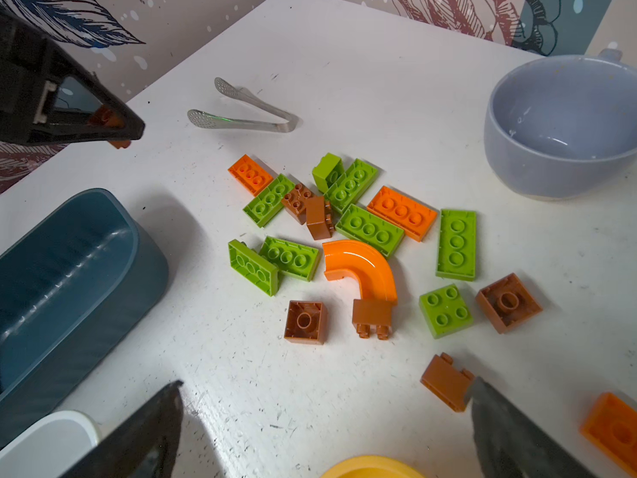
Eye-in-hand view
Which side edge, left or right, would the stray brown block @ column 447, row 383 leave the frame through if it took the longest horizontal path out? left
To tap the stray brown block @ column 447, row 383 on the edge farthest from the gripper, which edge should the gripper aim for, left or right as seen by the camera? right
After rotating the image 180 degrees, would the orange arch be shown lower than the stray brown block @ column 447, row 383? yes
